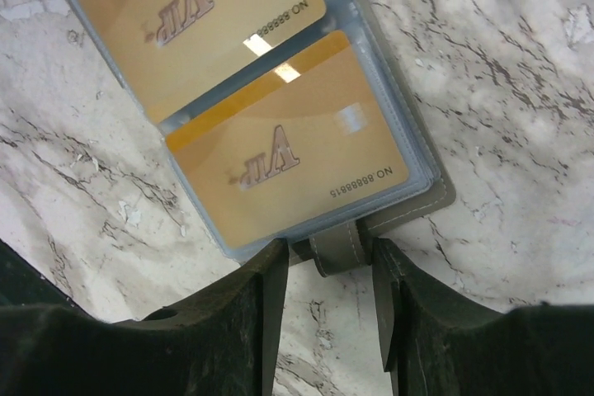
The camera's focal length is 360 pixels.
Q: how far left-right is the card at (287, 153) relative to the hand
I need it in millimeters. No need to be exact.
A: left by 14 mm
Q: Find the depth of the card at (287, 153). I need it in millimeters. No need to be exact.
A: about 124 mm
